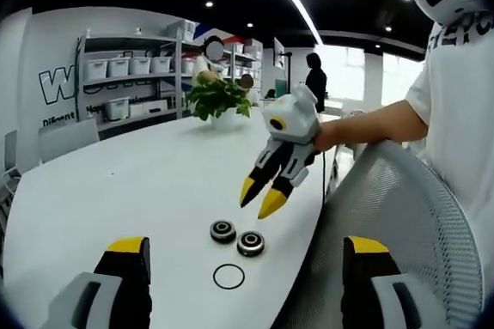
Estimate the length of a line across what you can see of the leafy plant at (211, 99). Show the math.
Actual span ≈ 30.3 cm
Edge pixels: (189, 102), (246, 96)
Span in pixels = √((246 − 189)² + (102 − 96)²) = 57 px
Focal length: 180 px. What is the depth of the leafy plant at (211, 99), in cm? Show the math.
Depth = focal length × actual span ÷ span in pixels = 180 × 30.3 ÷ 57 = 95.7 cm
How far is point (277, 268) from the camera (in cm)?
22.5
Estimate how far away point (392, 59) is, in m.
3.835
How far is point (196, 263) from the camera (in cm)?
22.7
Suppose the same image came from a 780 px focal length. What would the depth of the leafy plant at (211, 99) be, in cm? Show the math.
Depth = focal length × actual span ÷ span in pixels = 780 × 30.3 ÷ 57 = 414.6 cm
